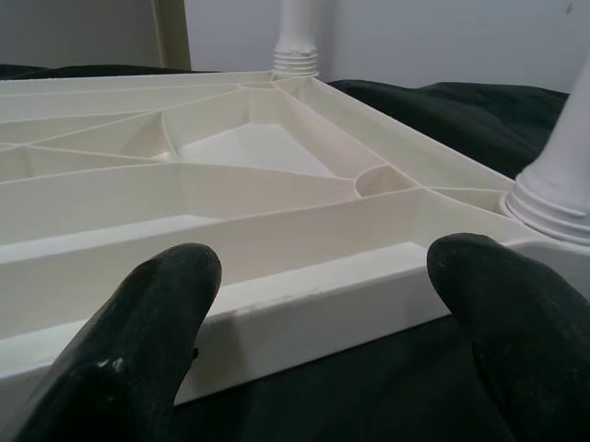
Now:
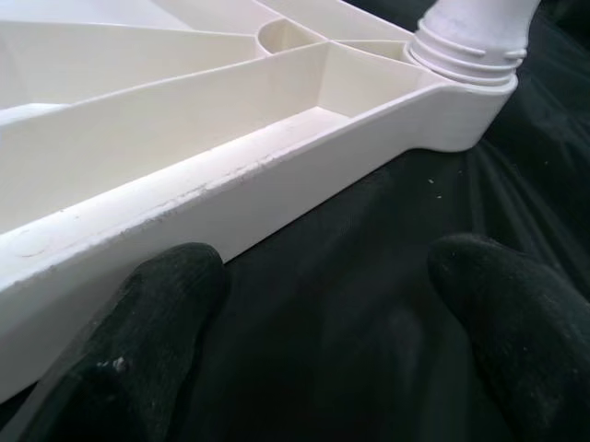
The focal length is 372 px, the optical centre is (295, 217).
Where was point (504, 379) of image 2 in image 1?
on the gripper
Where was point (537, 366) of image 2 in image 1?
on the gripper
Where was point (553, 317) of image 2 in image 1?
on the gripper
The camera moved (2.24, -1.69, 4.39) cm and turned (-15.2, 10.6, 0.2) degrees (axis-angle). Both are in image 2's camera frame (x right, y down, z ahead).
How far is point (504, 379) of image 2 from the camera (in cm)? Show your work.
Same point in image 1: it moves with the camera, so can't triangulate
Estimated depth ≈ 6.9 cm
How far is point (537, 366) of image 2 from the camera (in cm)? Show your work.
Same point in image 1: it moves with the camera, so can't triangulate
Estimated depth ≈ 6.2 cm
